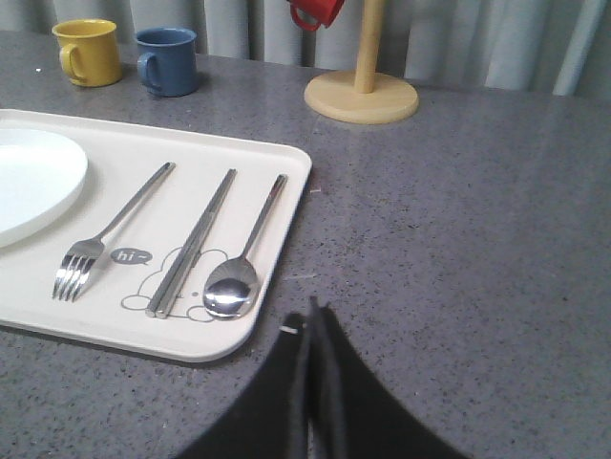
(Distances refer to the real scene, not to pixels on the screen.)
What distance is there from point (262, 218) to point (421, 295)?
14.4cm

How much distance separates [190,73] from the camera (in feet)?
1.98

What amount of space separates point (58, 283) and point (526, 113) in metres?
0.56

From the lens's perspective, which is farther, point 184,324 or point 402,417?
point 184,324

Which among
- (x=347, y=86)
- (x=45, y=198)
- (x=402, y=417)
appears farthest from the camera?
(x=347, y=86)

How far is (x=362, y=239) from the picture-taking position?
0.39m

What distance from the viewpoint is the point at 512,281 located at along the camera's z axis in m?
0.36

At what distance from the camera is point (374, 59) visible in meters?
0.61

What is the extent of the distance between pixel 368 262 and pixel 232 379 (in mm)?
141

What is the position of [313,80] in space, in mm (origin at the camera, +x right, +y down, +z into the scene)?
(15, -185, 634)

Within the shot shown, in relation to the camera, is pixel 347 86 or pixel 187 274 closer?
pixel 187 274

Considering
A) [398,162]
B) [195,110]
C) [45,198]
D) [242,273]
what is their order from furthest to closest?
[195,110], [398,162], [45,198], [242,273]

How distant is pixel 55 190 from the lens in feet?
1.37

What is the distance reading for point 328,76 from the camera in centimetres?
65.1

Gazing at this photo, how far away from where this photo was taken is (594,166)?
0.50m

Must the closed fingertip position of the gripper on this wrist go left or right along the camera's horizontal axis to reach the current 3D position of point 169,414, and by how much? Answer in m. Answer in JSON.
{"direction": "left", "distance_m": 0.077}

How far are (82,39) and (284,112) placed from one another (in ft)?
0.87

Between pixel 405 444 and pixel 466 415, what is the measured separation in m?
0.24

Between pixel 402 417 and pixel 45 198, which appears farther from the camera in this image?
pixel 45 198

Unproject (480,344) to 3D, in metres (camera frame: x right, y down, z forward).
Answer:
(0.116, 0.082, 0.309)

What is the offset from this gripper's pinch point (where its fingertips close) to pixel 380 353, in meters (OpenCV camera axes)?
(0.047, 0.054, 0.184)

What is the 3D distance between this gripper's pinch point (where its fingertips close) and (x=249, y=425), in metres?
0.05

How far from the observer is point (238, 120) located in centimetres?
55.7

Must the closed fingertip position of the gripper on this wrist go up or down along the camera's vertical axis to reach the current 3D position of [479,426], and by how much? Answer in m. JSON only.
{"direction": "down", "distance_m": 0.084}

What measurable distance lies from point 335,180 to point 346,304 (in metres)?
0.16

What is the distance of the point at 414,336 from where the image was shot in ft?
1.02

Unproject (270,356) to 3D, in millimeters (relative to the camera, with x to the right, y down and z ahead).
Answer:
(-6, 27, 91)
